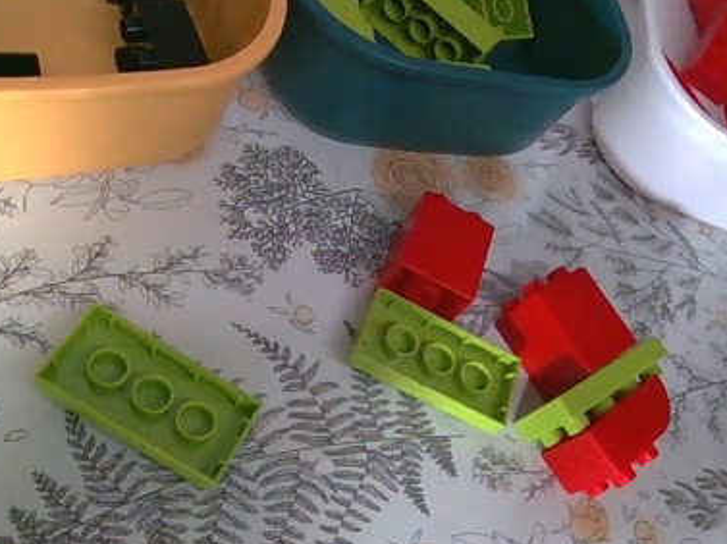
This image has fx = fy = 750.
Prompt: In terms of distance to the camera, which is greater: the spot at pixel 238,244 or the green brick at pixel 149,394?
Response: The spot at pixel 238,244.

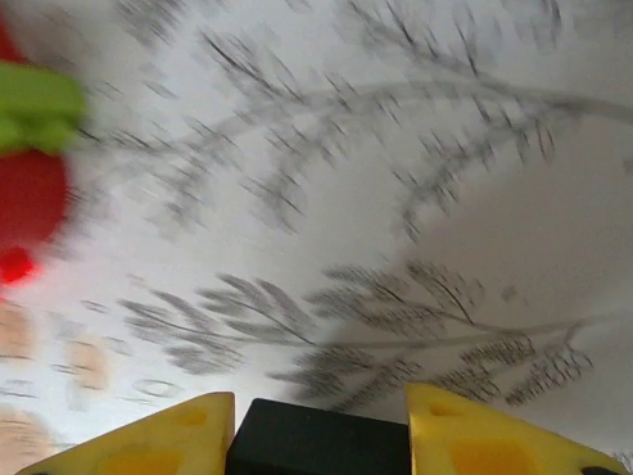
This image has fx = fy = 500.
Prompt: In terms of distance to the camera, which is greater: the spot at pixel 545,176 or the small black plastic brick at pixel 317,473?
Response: The spot at pixel 545,176.

